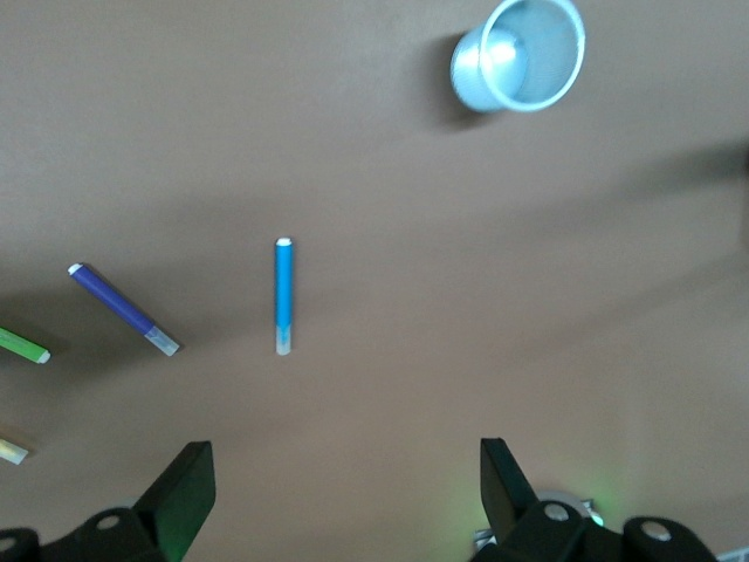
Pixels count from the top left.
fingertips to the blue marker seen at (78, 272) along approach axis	0.293 meters.
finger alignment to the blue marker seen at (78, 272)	Left 0.284 meters / up 0.037 meters.
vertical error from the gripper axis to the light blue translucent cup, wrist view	Up 0.246 meters.
